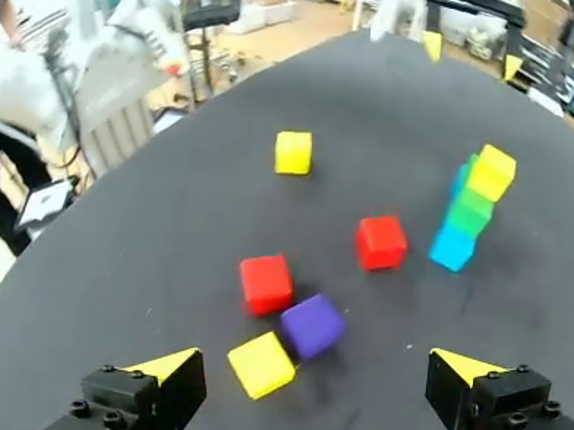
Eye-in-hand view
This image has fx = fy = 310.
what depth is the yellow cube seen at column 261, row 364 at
roughly 17.1 centimeters
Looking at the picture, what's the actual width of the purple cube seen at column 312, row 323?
roughly 3.6 centimeters
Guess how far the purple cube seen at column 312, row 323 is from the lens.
roughly 19.0 centimeters
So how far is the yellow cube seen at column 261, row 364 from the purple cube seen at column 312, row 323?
roughly 4.1 centimeters
